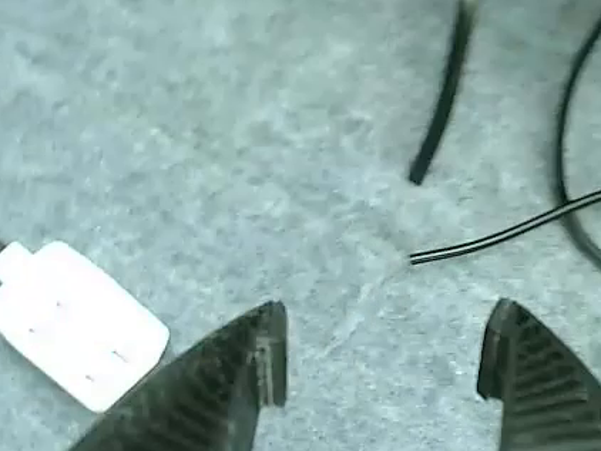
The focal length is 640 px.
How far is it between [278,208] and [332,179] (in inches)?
0.77

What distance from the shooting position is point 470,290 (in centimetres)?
20.9

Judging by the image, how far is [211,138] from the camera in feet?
0.66

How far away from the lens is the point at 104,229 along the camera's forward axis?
20.8 centimetres

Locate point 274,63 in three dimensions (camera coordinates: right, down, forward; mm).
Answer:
(-8, -49, 194)

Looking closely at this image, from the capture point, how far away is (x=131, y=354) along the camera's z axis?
198mm

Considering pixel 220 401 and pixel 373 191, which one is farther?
pixel 373 191

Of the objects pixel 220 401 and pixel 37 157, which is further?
pixel 37 157

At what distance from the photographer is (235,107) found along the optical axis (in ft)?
0.65

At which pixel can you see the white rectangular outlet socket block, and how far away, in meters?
[74, 325], 0.195 meters

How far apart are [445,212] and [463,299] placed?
3.0 centimetres

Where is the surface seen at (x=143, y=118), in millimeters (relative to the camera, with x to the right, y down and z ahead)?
(-48, -33, 199)

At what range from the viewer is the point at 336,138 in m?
0.20

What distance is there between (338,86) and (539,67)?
0.203 feet

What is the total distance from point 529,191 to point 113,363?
139 mm

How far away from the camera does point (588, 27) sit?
189mm

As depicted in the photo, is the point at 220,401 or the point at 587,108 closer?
the point at 220,401

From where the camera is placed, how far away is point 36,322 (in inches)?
7.68
